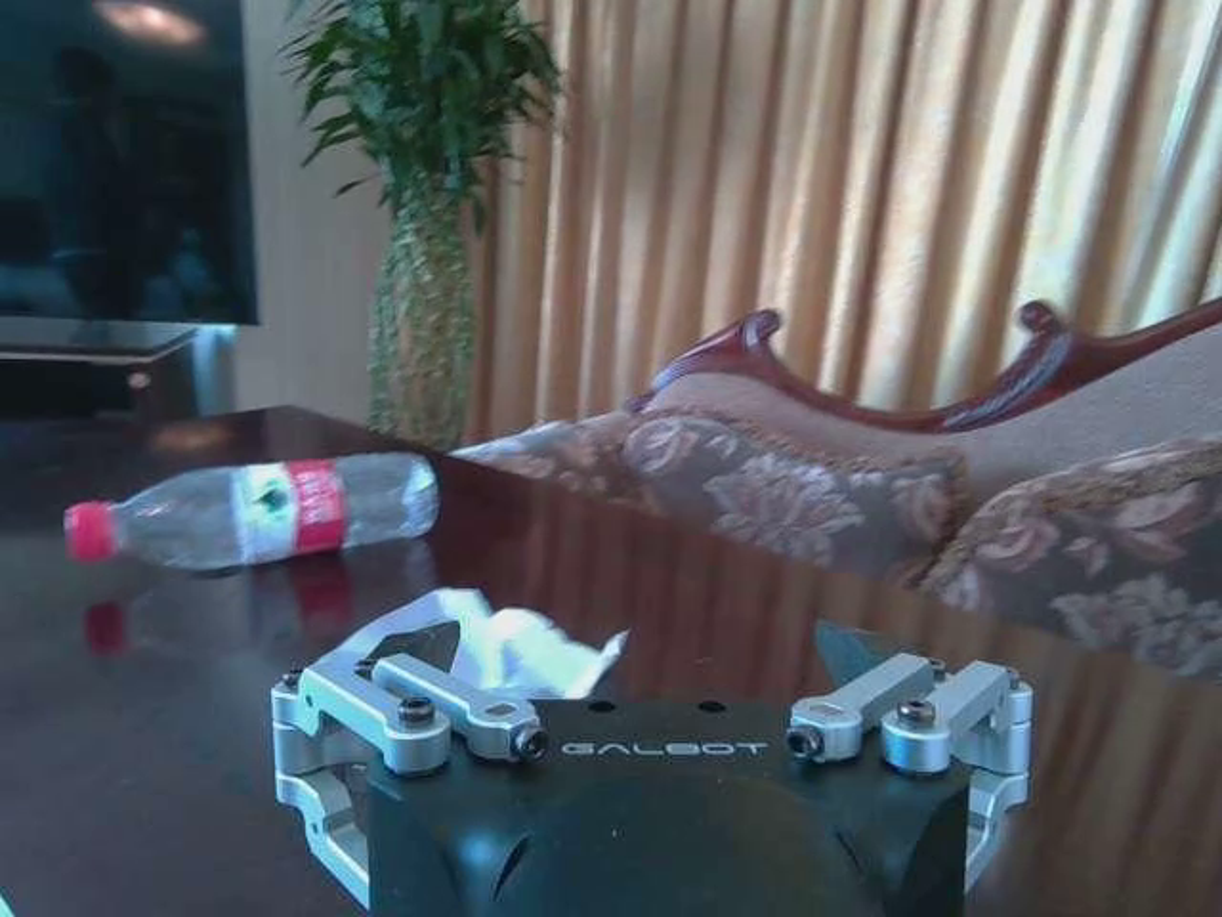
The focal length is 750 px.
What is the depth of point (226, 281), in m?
2.320
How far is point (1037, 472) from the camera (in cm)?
140.5
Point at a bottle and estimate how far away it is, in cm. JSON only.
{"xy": [256, 514], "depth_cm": 44.6}
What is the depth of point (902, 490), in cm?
140.9
